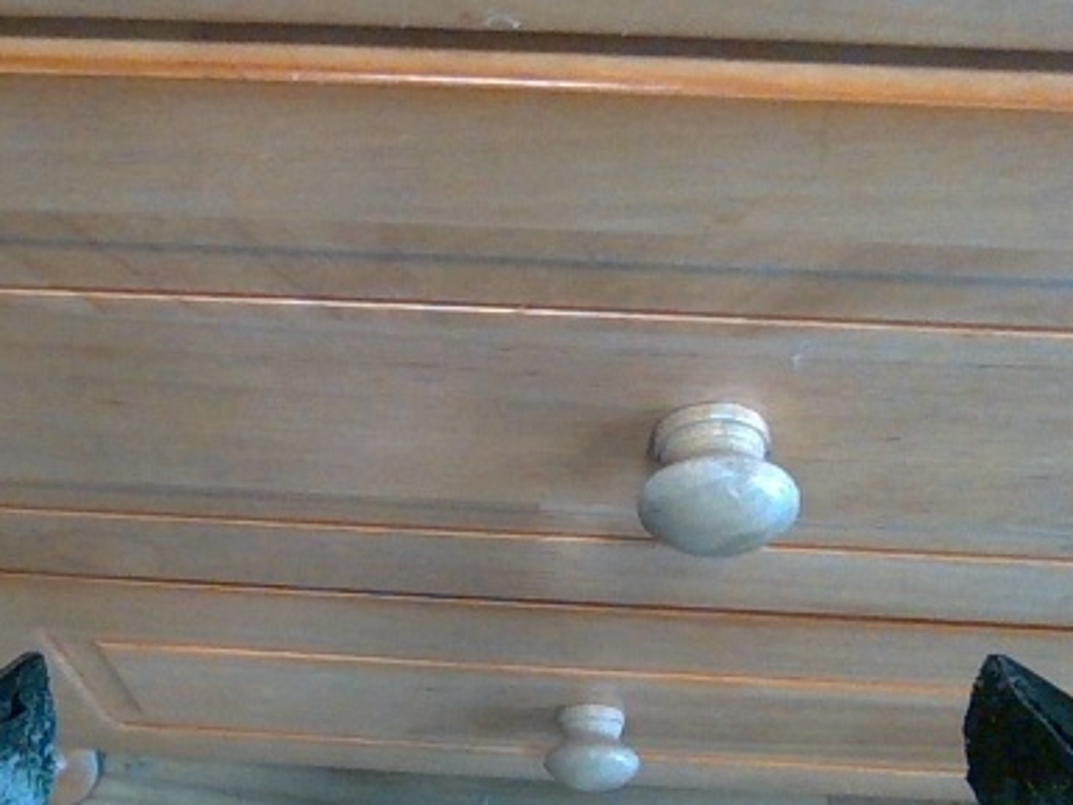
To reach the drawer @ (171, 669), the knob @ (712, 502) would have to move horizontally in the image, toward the left.
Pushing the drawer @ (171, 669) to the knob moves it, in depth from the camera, closer
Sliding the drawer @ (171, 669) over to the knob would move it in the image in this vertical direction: up.
